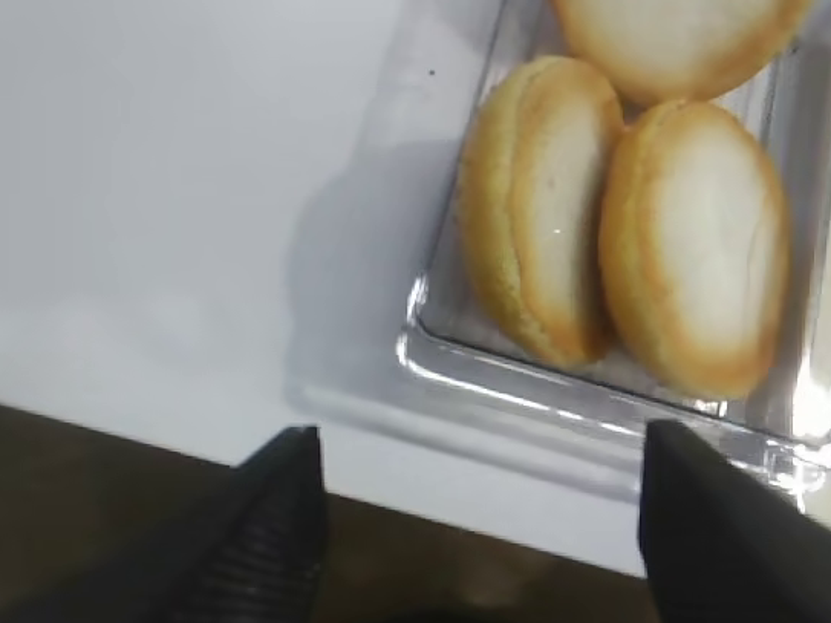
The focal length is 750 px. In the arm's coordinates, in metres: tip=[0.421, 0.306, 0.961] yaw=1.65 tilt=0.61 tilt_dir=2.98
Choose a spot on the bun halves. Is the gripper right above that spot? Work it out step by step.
Bun halves: at (626, 230)
Going straight down, the gripper lands at: (411, 502)
Offset right in the picture ~ 0.054 m
Offset up in the picture ~ 0.074 m
Picture right, in the arm's axes = (cos(yaw), sin(yaw)) = (cos(1.65), sin(1.65)) = (-0.079, 0.997)
Picture up, in the arm's axes = (-sin(yaw), cos(yaw)) = (-0.997, -0.079)
Move = offset right * picture right + offset up * picture up = 0.054 * (-0.079, 0.997) + 0.074 * (-0.997, -0.079) = (-0.078, 0.048) m
Goal = tip + move = (0.421, 0.306) + (-0.078, 0.048) = (0.343, 0.354) m
Distance to move = sqrt((-0.078)**2 + 0.048**2) = 0.092 m
Lined up (within 0.02 m)? 0.092 >= 0.02, so no
